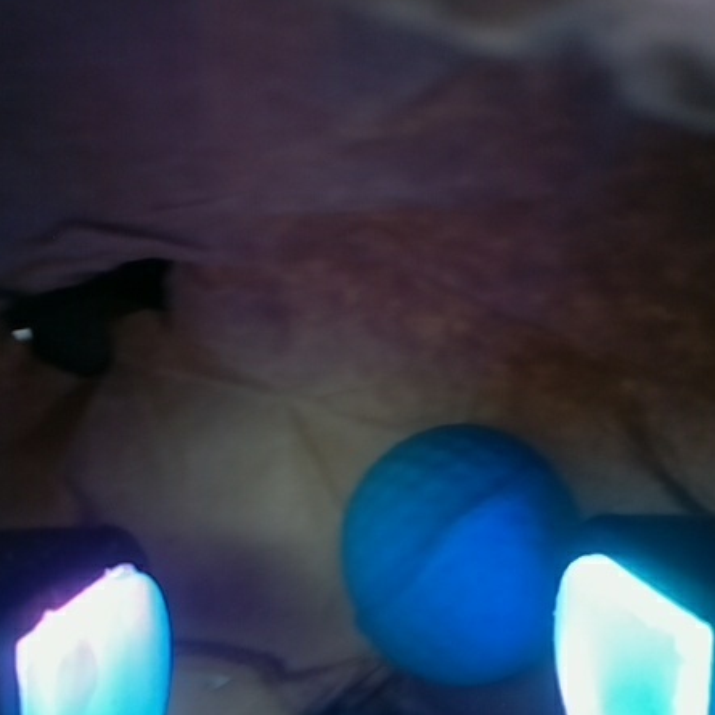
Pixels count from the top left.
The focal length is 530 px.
the blue ball at pixel (x=458, y=551) real width: 33 millimetres
